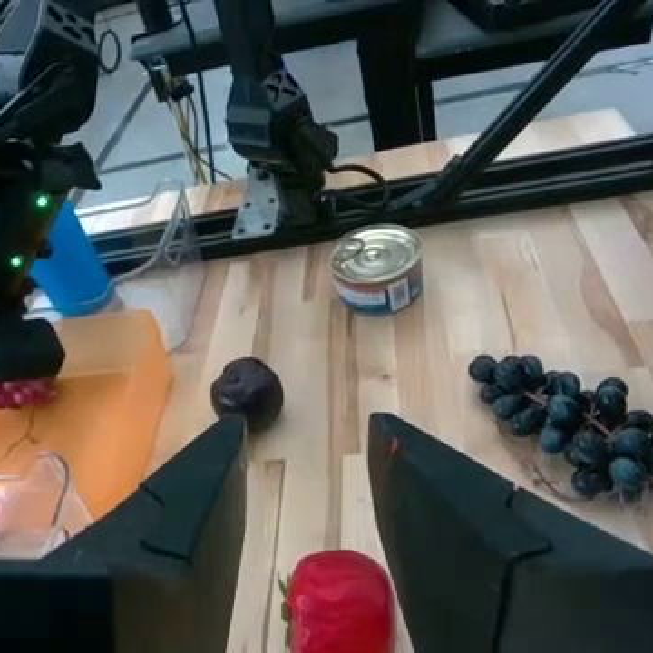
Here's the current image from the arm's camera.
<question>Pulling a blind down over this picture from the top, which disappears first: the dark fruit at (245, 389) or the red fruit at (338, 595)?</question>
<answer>The dark fruit</answer>
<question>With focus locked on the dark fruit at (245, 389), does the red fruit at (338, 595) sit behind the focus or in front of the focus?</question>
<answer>In front of the focus</answer>
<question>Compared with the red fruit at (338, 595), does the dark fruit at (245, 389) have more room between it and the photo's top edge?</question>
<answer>No</answer>
